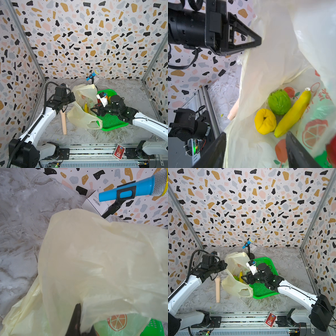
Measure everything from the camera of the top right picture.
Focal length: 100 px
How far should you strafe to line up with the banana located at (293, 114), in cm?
right by 11.0 cm
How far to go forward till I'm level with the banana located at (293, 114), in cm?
14.2 cm
